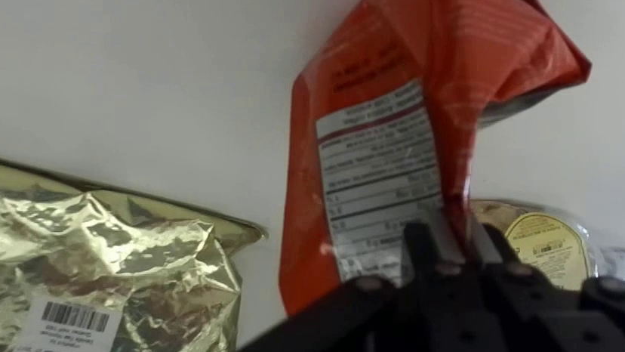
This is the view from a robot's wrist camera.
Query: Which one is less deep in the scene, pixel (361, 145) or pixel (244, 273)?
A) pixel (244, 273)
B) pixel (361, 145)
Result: B) pixel (361, 145)
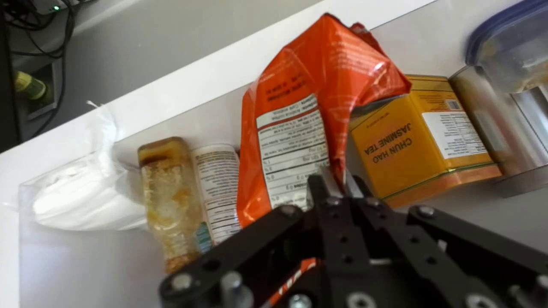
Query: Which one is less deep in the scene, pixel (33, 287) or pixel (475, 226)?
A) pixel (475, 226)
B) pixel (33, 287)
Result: A) pixel (475, 226)
